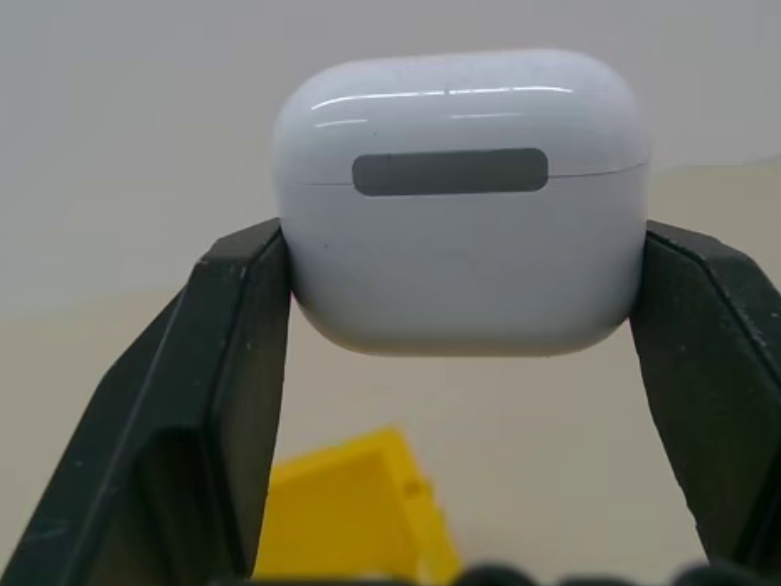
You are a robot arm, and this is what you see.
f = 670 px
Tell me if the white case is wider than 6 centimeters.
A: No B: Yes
A: No
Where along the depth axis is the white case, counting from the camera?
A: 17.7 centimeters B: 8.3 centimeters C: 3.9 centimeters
B: 8.3 centimeters
